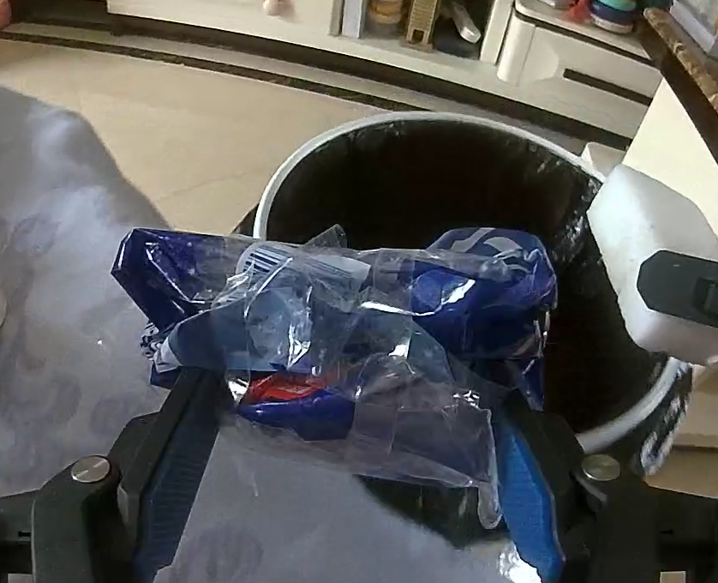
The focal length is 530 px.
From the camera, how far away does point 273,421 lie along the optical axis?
0.097 meters

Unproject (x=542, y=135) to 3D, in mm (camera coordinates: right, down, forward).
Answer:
(447, -366, 1185)

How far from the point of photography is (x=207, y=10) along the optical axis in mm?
1151

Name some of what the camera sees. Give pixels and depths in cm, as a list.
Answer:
- cloth-covered table (63,209): 21.9 cm
- trash bin (305,167): 23.8 cm
- foam block (646,236): 16.3 cm

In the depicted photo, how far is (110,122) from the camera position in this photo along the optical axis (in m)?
1.025

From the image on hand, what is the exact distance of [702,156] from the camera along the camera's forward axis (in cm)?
67.0

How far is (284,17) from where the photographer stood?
1.132 metres

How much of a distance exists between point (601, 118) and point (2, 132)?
122.8 cm

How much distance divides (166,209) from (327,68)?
0.585 m

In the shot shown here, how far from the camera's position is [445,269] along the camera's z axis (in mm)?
105

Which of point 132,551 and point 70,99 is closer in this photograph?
point 132,551

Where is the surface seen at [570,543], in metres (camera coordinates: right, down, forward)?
(0.031, 0.038, 0.068)

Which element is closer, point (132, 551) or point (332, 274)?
point (132, 551)

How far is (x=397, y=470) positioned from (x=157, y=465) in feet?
0.157

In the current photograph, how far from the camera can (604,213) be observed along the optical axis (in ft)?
0.610

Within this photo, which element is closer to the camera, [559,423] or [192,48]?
[559,423]

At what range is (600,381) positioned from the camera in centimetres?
24.4

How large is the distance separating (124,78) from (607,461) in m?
1.338
